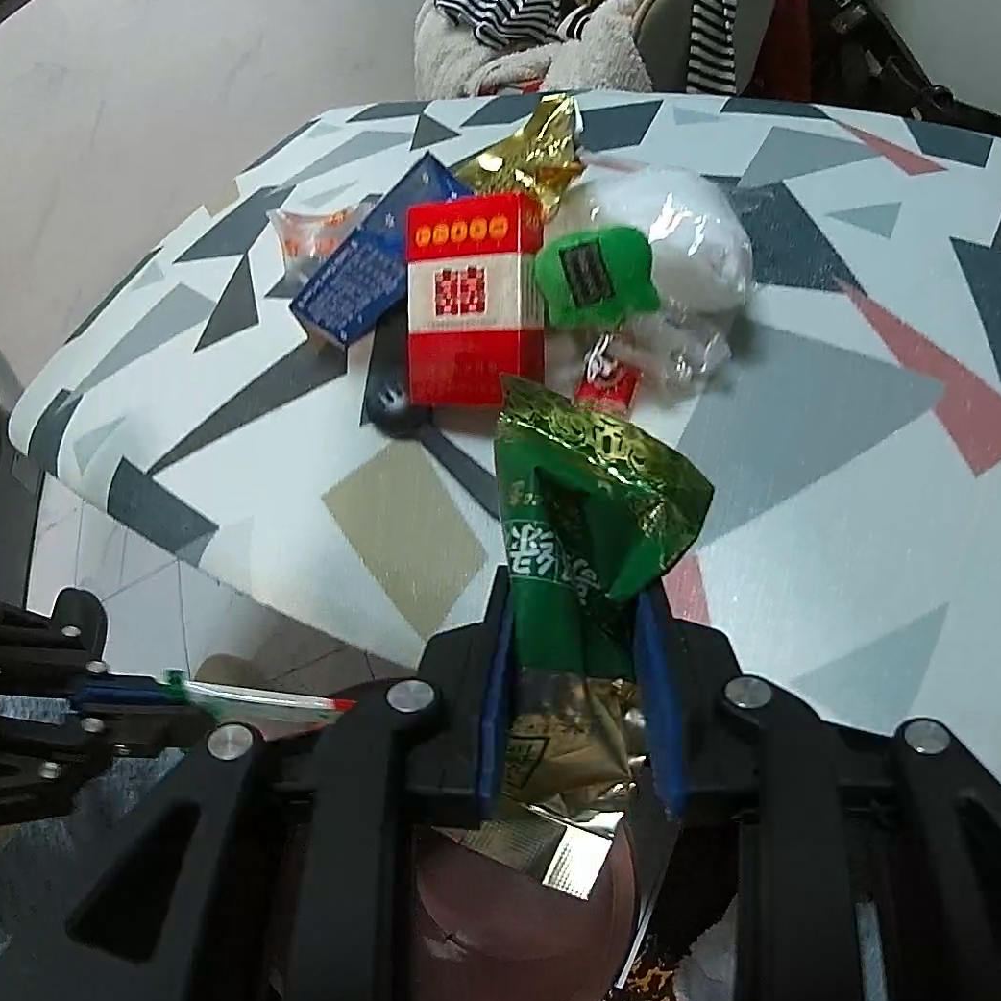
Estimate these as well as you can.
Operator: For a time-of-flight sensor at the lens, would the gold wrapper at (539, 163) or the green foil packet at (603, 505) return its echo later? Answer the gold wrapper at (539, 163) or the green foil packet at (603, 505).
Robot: The gold wrapper
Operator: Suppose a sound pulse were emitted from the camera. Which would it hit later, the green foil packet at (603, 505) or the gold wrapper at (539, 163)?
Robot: The gold wrapper
